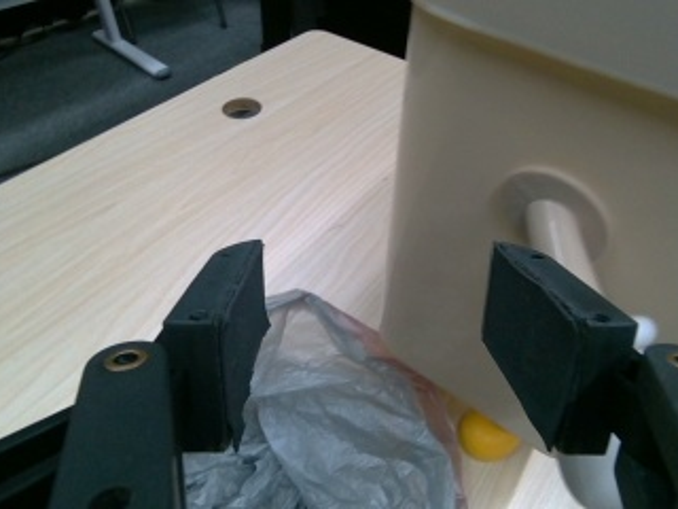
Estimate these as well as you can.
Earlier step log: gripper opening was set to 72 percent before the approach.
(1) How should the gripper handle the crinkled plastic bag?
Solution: Pinch a gathered fold of it and lift slowly, since thin plastic can slip or tear.
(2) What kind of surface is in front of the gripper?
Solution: It is a light wood-grain tabletop with a round hole in it.
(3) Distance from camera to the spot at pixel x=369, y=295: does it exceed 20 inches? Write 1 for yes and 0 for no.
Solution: 0
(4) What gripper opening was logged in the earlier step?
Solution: The gripper opening was set to 72 percent.
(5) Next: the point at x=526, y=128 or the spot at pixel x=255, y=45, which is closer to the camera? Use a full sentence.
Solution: Of the two, the point at x=526, y=128 and the spot at pixel x=255, y=45, the one nearest the camera is the point at x=526, y=128.
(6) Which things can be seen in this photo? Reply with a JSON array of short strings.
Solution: ["dark gripper fingers", "light wood-grain table", "crinkled grey plastic bag", "cream container", "rounded yellow object", "pale rod", "grey carpet", "table leg"]
